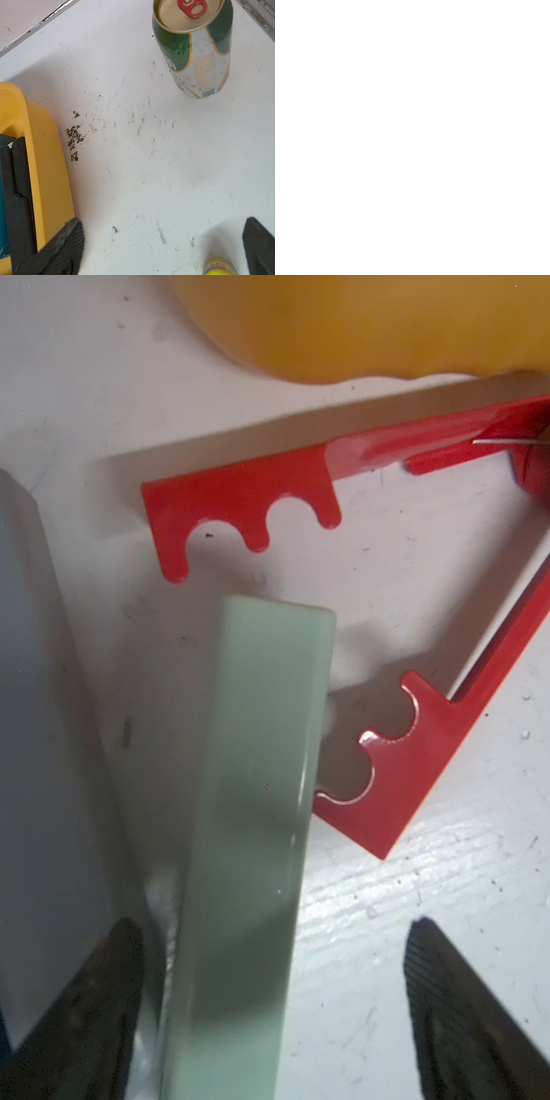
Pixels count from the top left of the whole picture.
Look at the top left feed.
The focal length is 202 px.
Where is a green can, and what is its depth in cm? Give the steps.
Pixel: (197, 39)
Edge pixels: (153, 31), (231, 34)
Apparent size = sqrt((231 - 153)^2 + (34 - 31)^2) = 78 px
Actual size ≈ 6.1 cm
Distance from the camera = focal length * actual size / apparent size = 202 * 6.1 / 78 = 15.8 cm
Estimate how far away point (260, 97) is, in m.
0.23
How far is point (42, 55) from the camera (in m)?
0.34
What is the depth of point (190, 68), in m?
0.17
